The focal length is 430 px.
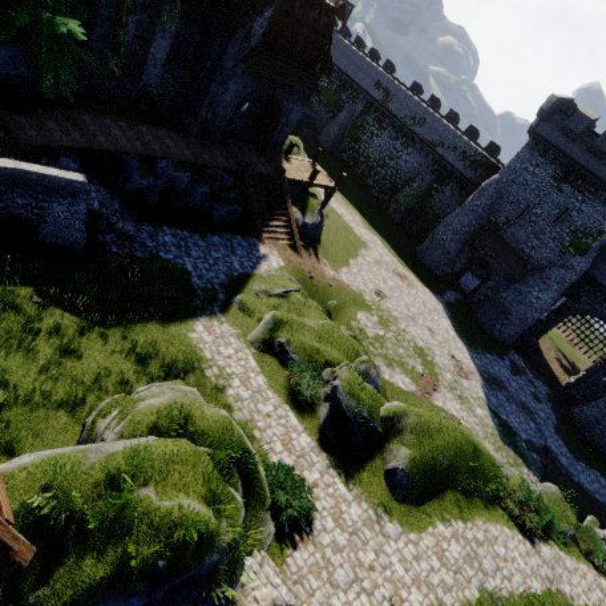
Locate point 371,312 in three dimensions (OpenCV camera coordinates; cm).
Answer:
(460, 65, 2920)

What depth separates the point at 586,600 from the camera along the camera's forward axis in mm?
17592

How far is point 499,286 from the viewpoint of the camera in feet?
128

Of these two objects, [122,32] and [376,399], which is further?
[122,32]

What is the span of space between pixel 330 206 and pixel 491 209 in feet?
47.1

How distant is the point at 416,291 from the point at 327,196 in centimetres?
1117

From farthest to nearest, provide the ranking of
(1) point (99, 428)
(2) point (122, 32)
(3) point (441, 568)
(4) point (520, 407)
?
(4) point (520, 407) → (2) point (122, 32) → (3) point (441, 568) → (1) point (99, 428)

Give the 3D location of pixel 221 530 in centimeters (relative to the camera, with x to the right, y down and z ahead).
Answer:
(-156, 429, 804)

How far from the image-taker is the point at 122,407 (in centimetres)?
1040

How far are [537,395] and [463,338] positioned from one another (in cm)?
761

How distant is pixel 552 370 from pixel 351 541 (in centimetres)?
3636

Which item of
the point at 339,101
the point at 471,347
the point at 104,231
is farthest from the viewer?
the point at 339,101

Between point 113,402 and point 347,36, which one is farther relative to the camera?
point 347,36

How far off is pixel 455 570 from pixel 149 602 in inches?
434

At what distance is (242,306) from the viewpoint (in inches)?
745

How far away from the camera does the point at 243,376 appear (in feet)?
52.4

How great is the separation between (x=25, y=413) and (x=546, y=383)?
39588mm

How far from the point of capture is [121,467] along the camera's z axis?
25.5 ft

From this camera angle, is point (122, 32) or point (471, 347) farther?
point (471, 347)

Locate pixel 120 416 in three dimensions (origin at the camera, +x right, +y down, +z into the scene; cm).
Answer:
(-444, 274, 1016)

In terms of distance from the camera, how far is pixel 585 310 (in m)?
37.6

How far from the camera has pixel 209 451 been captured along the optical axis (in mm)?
10330

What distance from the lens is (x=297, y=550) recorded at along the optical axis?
38.8ft
